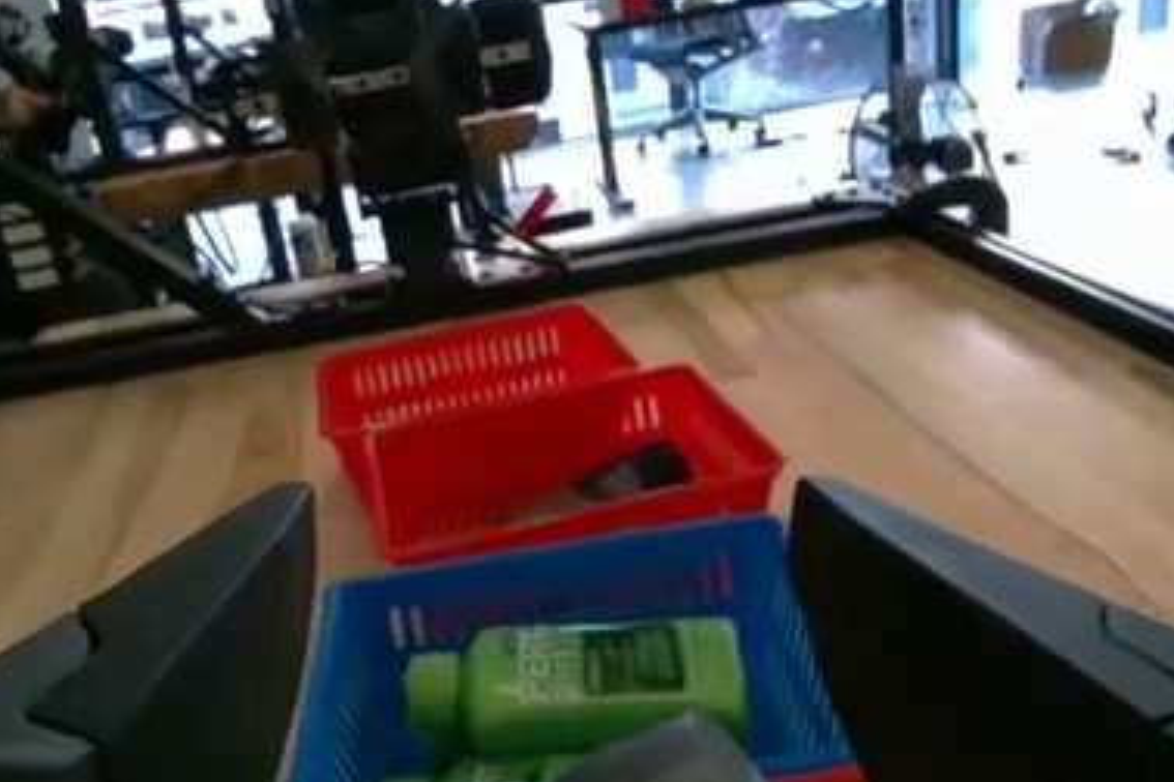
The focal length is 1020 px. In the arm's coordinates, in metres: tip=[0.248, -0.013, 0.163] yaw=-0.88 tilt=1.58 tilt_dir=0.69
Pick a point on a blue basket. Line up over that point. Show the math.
Blue basket: at (703, 569)
Going straight down, the gripper lands: below the picture
Error right in the picture ≈ 0.040 m
Error up in the picture ≈ 0.201 m
Picture right, in the arm's axes = (cos(yaw), sin(yaw)) = (cos(-0.88), sin(-0.88)) = (0.637, -0.771)
Picture up, in the arm's axes = (-sin(yaw), cos(yaw)) = (0.771, 0.637)
Move = error right × picture right + error up × picture up = 0.040 × (0.637, -0.771) + 0.201 × (0.771, 0.637) = (0.180, 0.097) m
Goal = tip + move = (0.248, -0.013) + (0.180, 0.097) = (0.428, 0.084) m
Length of the move = √(0.180² + 0.097²) = 0.204 m
Already lined up (within 0.02 m)? 0.204 ≥ 0.02, so no
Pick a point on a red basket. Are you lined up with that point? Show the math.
Red basket: at (473, 463)
Going straight down, the gripper lands: below the picture
Error right in the picture ≈ -0.040 m
Error up in the picture ≈ 0.317 m
Picture right, in the arm's axes = (cos(yaw), sin(yaw)) = (cos(-0.88), sin(-0.88)) = (0.637, -0.771)
Picture up, in the arm's axes = (-sin(yaw), cos(yaw)) = (0.771, 0.637)
Move = error right × picture right + error up × picture up = -0.040 × (0.637, -0.771) + 0.317 × (0.771, 0.637) = (0.219, 0.233) m
Goal = tip + move = (0.248, -0.013) + (0.219, 0.233) = (0.467, 0.220) m
Length of the move = √(0.219² + 0.233²) = 0.320 m
Lined up (within 0.02 m)? 0.320 ≥ 0.02, so no
